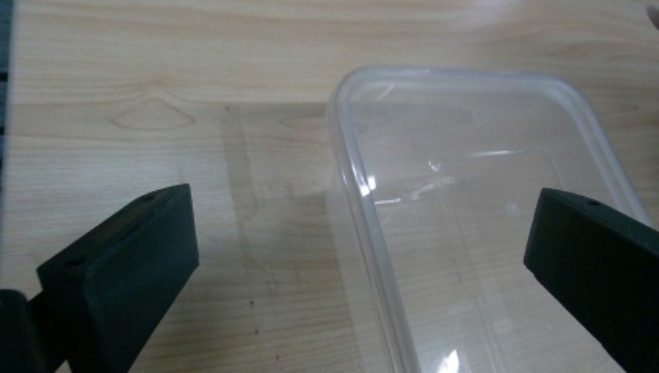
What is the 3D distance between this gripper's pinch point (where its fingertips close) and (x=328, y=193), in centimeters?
4.5

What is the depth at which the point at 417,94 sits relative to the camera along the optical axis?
198mm

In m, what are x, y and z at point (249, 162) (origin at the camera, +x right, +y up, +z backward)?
(-0.036, 0.011, -0.150)

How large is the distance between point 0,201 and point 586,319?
0.576 feet

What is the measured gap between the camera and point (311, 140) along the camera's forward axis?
16.4cm

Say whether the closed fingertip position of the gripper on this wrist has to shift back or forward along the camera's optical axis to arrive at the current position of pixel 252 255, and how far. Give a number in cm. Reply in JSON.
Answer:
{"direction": "forward", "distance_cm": 2.2}

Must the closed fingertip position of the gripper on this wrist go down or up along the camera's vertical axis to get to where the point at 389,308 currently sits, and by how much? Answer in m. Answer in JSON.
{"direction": "down", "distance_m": 0.045}

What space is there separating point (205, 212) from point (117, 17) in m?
0.102

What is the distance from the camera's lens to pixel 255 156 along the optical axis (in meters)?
0.152

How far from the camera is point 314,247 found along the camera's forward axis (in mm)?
146

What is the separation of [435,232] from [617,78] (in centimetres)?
25.5

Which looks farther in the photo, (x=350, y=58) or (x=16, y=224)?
(x=350, y=58)

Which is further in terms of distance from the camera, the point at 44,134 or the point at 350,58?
the point at 350,58

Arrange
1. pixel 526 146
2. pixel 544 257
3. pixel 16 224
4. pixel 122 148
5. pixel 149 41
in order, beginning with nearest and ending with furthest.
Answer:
1. pixel 544 257
2. pixel 16 224
3. pixel 122 148
4. pixel 149 41
5. pixel 526 146

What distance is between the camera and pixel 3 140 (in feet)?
0.400

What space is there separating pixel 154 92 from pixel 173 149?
0.029 meters

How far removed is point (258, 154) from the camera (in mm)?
153

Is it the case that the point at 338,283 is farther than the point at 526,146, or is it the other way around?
the point at 526,146

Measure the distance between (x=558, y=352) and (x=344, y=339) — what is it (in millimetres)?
116

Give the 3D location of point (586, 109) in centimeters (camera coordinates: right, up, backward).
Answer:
(19.4, 5.8, -25.2)

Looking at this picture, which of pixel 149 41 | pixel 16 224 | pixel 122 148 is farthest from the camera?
pixel 149 41

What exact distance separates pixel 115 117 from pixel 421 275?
15.0cm

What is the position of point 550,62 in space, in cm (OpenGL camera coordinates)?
(17.2, 9.7, -26.1)

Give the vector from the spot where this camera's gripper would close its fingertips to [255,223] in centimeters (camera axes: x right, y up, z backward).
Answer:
(-4.0, -0.8, -2.8)

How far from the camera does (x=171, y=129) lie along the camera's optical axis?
0.143 meters

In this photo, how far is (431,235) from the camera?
0.167 m

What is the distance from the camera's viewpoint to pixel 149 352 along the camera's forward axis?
11.4 cm
